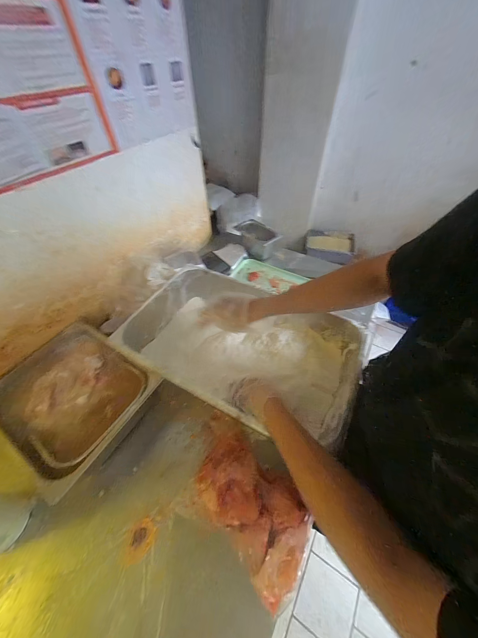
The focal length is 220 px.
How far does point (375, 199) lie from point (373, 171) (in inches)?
9.11

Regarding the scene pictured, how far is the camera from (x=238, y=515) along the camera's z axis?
371mm

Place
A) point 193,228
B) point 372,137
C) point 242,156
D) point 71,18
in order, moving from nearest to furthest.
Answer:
point 71,18, point 193,228, point 372,137, point 242,156

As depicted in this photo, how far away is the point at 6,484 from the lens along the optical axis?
463mm

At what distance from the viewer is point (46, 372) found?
55.3cm

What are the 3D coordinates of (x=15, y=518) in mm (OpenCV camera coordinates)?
(-407, 363, 408)

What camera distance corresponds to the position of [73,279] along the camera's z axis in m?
0.566

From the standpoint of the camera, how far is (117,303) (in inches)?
26.30

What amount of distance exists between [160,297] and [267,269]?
42.2cm

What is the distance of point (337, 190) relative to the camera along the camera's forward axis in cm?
160.9

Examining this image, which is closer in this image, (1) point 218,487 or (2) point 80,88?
(1) point 218,487

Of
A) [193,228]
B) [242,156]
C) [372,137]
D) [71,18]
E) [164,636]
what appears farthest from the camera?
[242,156]

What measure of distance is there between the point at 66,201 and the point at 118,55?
0.322m

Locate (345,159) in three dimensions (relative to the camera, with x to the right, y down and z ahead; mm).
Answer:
(658, -986, 1391)

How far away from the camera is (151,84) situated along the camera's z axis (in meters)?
0.543

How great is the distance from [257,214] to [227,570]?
2.025 m

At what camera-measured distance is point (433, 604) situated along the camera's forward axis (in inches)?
8.06

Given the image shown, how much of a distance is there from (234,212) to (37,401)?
1.760m

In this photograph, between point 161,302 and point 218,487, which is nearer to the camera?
point 218,487

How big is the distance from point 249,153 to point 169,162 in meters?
1.150

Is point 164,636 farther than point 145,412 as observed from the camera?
No

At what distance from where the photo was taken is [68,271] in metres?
0.550

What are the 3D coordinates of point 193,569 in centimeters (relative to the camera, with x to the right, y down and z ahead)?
(-7.8, 42.8, 38.3)
